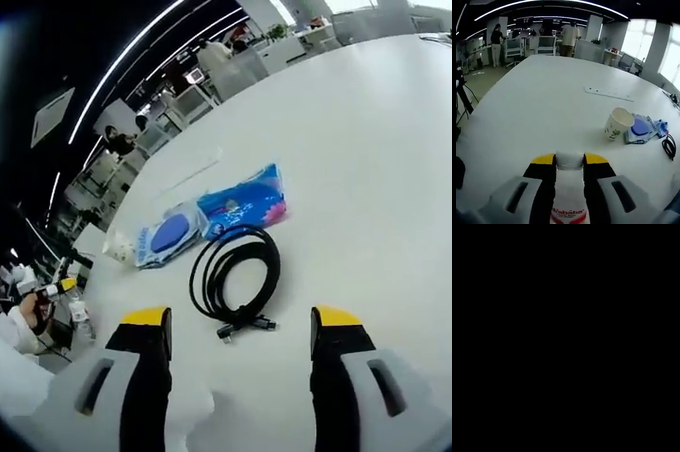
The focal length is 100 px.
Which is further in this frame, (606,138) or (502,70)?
(502,70)

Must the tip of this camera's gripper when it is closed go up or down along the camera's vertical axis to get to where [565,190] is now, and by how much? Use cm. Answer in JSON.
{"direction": "down", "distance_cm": 11.6}

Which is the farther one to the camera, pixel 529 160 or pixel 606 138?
pixel 606 138

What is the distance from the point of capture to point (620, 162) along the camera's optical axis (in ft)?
0.70

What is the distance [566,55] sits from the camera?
93.82 inches

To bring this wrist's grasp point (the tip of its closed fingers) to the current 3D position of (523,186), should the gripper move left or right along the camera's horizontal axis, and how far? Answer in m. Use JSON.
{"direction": "left", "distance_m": 0.033}

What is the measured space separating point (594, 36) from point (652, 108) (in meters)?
5.65

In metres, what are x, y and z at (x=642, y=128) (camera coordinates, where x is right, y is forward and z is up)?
(0.288, 0.295, -0.067)

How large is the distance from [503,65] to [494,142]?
3.52 m

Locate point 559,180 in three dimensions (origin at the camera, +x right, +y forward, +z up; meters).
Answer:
(-0.019, 0.173, -0.147)

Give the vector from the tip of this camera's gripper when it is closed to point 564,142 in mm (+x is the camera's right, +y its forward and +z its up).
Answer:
(-8, 120, -28)

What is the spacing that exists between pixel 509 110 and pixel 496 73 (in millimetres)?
2805

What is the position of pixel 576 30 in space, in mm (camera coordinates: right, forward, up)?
(210, 1879, 2087)

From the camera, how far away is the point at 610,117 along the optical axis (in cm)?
23.1

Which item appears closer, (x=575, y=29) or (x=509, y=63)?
(x=575, y=29)

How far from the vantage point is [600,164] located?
86mm

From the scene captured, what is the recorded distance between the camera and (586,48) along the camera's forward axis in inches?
52.11

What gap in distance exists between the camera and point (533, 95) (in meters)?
0.36

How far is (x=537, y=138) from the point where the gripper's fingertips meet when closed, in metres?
0.14

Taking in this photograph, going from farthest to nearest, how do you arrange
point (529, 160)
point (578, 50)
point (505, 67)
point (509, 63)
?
point (509, 63)
point (505, 67)
point (578, 50)
point (529, 160)

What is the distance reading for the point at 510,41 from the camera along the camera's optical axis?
1751 millimetres

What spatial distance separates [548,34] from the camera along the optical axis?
1.88 m

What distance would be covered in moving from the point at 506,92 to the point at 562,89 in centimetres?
24.3

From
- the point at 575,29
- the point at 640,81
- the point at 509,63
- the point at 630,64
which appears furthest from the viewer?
the point at 509,63

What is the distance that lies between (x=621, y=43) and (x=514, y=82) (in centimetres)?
483.8

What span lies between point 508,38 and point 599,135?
3.03m

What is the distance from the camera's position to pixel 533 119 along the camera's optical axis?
0.28m
